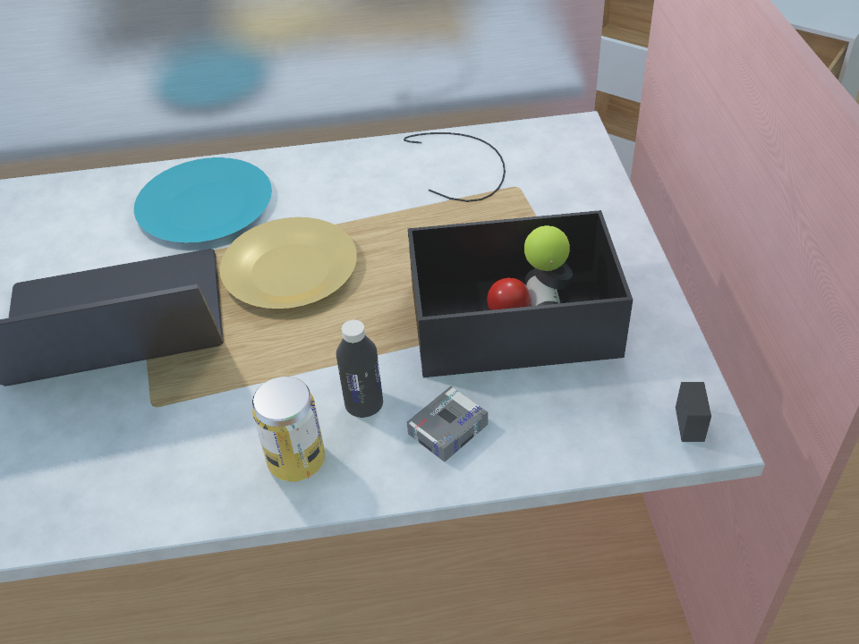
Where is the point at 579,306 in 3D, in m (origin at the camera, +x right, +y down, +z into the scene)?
(0.208, -0.022, 1.297)

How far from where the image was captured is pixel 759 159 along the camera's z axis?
1350 mm

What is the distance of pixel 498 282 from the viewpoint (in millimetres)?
1415

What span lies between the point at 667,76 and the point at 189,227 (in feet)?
2.944

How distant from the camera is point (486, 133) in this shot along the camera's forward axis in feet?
5.924

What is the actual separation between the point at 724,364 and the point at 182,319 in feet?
2.940

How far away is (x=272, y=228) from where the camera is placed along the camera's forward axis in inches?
63.09

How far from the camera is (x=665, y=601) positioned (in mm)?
2025

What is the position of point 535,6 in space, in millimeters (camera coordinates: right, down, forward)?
(196, -583, 1724)

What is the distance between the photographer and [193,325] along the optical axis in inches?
52.96

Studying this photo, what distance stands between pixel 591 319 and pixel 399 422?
12.13 inches

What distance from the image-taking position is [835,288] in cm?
117.8

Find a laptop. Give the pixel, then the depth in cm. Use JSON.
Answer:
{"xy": [111, 320], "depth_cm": 127.2}

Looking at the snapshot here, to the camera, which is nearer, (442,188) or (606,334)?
(606,334)

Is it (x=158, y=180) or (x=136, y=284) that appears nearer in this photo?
(x=136, y=284)

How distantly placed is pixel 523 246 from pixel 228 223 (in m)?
0.533

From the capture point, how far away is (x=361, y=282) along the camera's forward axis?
1.524 m

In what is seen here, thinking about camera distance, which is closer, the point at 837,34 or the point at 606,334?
the point at 606,334
